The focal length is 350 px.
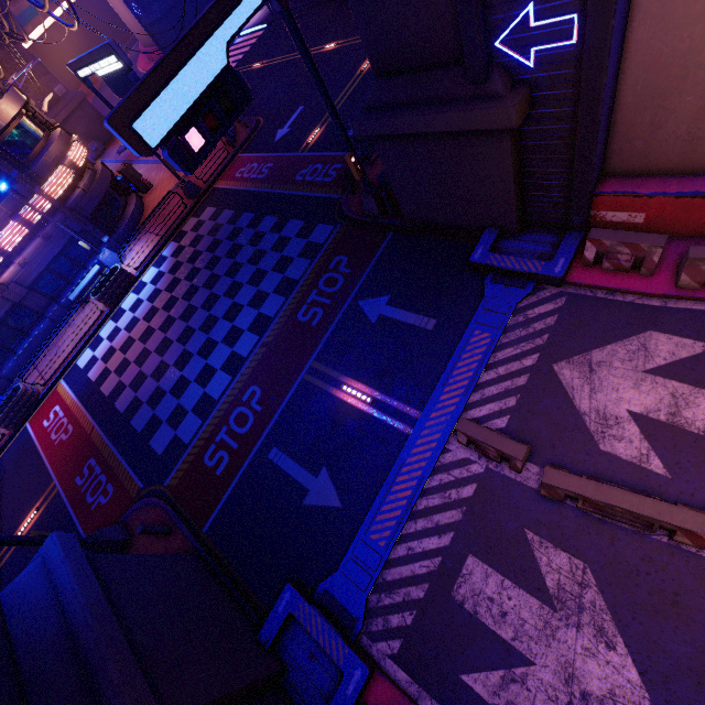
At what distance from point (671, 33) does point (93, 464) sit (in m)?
20.4

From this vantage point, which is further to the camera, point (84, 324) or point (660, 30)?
point (84, 324)

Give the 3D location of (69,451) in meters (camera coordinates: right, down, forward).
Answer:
(-12.22, 4.27, 15.25)

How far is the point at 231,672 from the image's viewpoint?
22.2 feet

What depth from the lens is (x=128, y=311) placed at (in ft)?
61.3

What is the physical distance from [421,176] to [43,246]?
69.7 ft

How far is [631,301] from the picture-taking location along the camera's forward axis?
8312 millimetres

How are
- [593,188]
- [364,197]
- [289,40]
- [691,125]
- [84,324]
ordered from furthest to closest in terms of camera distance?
[289,40] → [84,324] → [364,197] → [593,188] → [691,125]

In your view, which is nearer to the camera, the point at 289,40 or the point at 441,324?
the point at 441,324

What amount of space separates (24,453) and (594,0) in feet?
80.5

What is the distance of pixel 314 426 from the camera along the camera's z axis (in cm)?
1049

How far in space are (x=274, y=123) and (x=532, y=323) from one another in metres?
20.3

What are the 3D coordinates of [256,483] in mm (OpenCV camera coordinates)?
(-2867, 3882, 10484)

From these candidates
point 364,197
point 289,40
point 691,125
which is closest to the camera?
point 691,125

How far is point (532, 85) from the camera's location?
23.1 feet

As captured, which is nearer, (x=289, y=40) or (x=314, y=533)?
(x=314, y=533)

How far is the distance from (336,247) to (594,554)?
38.8 feet

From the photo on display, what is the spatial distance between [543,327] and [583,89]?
16.1 ft

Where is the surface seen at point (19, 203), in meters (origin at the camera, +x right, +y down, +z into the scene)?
(-17.27, -7.73, 18.27)

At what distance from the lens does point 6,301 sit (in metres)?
19.1

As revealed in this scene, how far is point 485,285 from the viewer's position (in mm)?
10047

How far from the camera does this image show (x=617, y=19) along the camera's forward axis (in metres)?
5.59

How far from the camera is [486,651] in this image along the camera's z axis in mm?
6645
